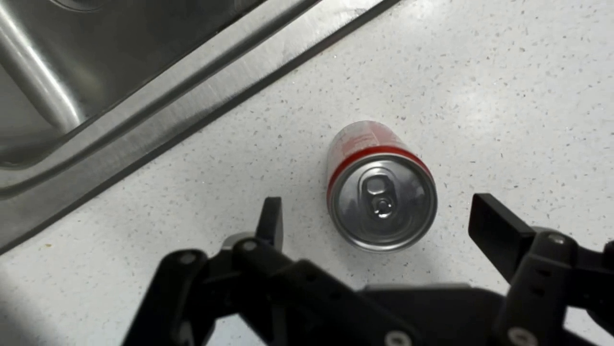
pixel <42, 77> range from camera:
34.5 cm
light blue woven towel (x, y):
Not in frame
point-to-point distance pixel <434, 111>–pixel <192, 85>:
19.3 cm
